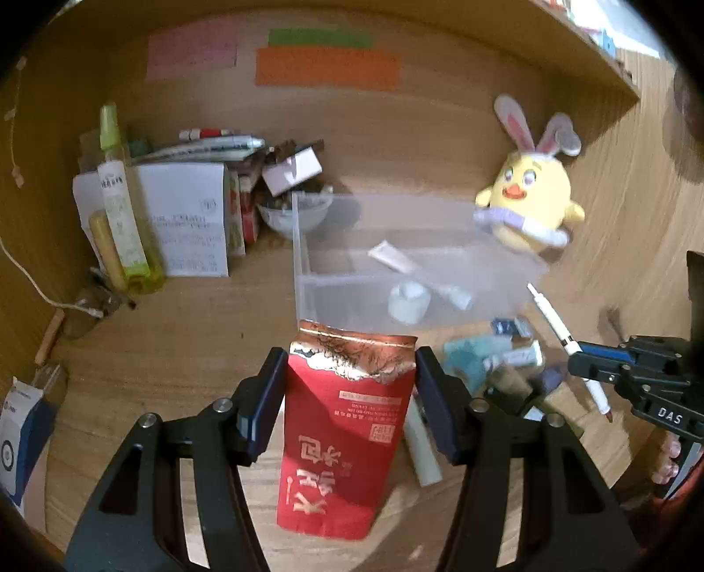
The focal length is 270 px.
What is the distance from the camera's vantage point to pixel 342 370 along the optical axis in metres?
0.106

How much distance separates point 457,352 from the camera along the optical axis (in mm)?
223

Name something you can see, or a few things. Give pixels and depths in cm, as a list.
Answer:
- red pouch [343,436]: 10.8 cm
- wooden desk [176,343]: 21.1 cm

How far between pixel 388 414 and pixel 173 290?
280 mm

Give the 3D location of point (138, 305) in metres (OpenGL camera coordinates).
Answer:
(-0.244, -0.024, -0.238)

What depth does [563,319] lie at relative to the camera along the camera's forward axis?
11.14 inches

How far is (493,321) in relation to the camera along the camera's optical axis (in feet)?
0.870

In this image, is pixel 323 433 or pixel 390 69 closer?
pixel 323 433

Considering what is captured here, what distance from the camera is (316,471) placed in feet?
0.363

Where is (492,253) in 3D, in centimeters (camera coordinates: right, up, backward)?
(18.8, 4.3, -32.8)

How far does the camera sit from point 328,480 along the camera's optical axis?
0.110m

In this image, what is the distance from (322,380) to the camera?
107mm

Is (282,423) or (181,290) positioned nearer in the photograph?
(282,423)

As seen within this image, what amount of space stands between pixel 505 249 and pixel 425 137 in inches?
8.89

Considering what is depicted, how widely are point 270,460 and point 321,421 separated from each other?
8.1 centimetres

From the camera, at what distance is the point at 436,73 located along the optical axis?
313 mm

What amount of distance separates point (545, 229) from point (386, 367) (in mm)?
366

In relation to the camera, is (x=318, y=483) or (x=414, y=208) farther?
(x=414, y=208)
